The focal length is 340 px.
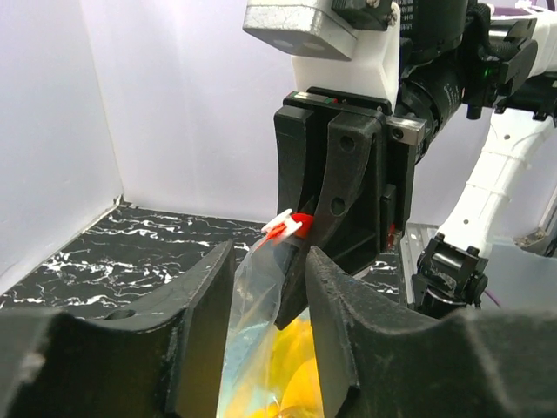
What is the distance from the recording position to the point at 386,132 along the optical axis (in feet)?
0.549

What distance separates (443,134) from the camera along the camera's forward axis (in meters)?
0.689

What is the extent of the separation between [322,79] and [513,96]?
38.0cm

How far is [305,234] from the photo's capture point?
190 millimetres

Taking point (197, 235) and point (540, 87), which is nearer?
point (540, 87)

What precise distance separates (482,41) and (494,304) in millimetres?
500

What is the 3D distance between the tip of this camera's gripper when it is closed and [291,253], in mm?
49

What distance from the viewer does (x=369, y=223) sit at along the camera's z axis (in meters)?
0.201

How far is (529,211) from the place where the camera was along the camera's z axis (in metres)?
0.708

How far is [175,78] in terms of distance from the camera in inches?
30.58

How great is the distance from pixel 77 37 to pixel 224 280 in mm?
865

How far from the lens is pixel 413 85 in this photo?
21.3 centimetres

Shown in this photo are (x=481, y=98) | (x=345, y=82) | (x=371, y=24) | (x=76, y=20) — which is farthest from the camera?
(x=76, y=20)

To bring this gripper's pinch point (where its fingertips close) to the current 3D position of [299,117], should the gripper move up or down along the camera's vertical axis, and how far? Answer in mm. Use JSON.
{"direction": "up", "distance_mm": 67}

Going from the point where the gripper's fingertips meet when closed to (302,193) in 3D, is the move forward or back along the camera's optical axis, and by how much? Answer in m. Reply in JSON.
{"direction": "forward", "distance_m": 0.043}

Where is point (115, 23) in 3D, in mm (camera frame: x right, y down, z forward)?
(-351, -422, 756)

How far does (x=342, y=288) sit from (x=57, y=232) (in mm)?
831

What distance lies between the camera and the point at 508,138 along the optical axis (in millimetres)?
440

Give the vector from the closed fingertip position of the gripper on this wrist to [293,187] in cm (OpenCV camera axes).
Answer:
(1.4, -3.2, 4.5)

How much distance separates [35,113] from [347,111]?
747mm

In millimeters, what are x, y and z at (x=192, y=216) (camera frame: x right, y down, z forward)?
(-199, 13, 858)

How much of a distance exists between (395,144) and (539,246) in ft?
2.379

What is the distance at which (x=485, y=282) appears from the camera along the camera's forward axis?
1.520ft

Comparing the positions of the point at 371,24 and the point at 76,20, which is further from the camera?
the point at 76,20

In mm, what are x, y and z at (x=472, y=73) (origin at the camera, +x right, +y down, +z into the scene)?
(144, -99, 243)

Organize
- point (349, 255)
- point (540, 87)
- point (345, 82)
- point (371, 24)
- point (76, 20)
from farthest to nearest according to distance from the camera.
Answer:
point (76, 20) → point (540, 87) → point (349, 255) → point (345, 82) → point (371, 24)

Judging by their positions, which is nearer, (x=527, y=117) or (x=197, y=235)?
(x=527, y=117)
